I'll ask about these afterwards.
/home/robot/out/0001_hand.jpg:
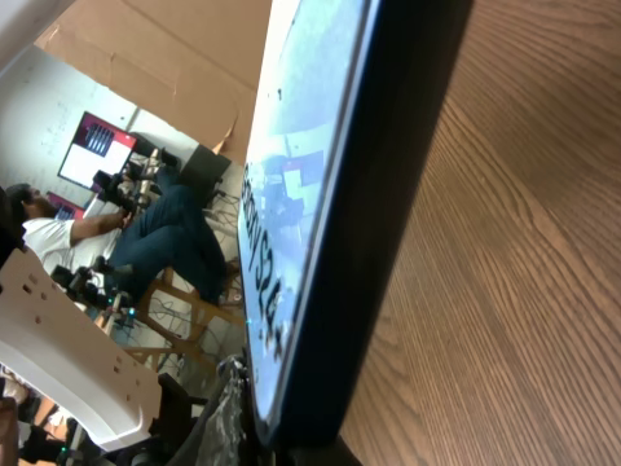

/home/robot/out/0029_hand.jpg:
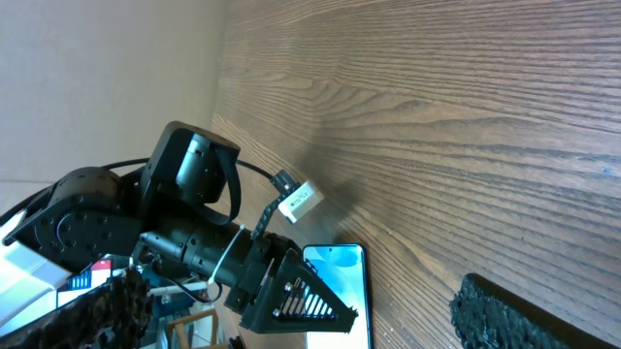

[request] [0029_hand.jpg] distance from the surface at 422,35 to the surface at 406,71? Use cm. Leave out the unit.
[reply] 3.1
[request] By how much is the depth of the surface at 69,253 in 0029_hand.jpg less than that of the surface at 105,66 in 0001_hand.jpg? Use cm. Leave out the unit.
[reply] 46.1
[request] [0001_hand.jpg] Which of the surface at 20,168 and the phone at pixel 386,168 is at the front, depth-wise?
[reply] phone at pixel 386,168
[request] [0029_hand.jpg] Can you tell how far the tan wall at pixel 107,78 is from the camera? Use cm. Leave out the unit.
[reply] 70.8
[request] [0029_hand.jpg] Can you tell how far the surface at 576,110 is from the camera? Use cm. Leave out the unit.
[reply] 17.7
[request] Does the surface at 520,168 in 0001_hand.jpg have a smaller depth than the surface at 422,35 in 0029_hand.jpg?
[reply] No
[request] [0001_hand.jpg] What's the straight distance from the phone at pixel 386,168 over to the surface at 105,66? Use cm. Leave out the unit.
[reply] 77.7
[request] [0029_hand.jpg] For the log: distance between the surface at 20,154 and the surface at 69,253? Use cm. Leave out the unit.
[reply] 63.6
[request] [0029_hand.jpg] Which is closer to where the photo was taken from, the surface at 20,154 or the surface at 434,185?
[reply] surface at 434,185
